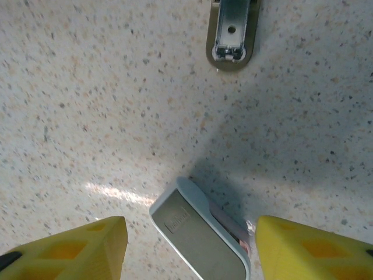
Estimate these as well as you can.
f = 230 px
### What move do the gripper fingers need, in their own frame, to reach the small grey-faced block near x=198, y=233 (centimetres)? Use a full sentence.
I can touch the small grey-faced block near x=198, y=233 with my fingertips by moving 0.4 cm to the right, 2.5 cm down and 2.0 cm forward.

